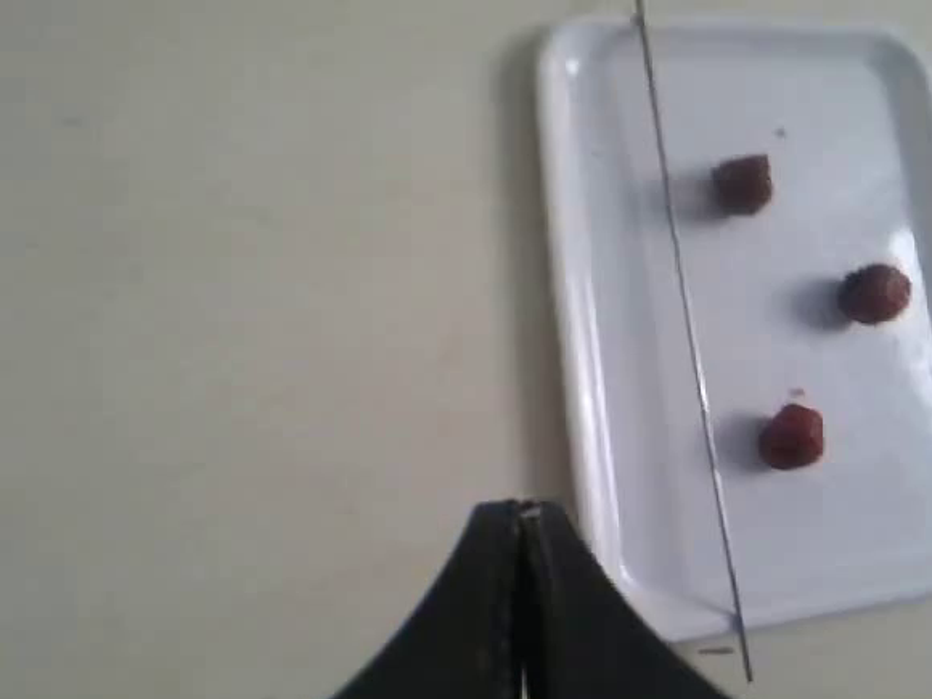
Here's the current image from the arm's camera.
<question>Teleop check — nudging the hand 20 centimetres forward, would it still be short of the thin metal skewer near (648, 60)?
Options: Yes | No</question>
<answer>Yes</answer>
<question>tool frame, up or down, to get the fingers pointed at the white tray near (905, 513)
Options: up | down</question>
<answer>down</answer>
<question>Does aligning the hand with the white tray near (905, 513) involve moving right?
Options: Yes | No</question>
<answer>Yes</answer>
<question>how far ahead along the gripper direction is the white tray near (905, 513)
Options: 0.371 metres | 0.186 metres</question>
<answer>0.186 metres</answer>
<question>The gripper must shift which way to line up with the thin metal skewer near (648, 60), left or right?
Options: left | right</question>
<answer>right</answer>
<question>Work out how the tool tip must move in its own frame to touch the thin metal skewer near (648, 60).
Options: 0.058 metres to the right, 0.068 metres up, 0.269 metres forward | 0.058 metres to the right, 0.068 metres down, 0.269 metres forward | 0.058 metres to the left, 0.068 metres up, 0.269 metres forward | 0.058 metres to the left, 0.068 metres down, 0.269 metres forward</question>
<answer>0.058 metres to the right, 0.068 metres up, 0.269 metres forward</answer>
